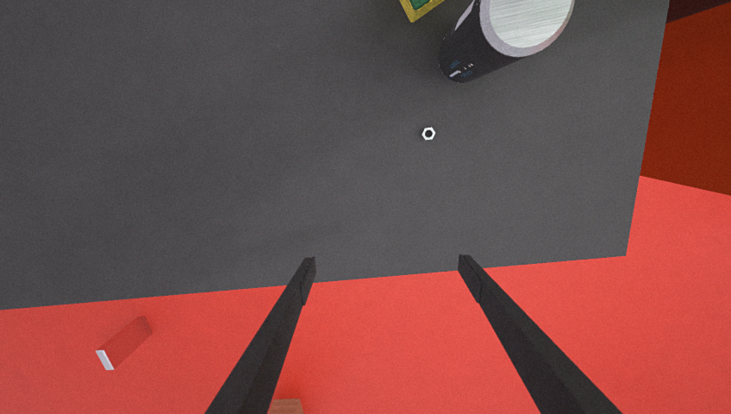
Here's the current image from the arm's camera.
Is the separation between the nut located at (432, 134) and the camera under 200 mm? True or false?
False
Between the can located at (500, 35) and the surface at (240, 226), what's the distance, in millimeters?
339
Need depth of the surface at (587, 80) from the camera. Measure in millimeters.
281
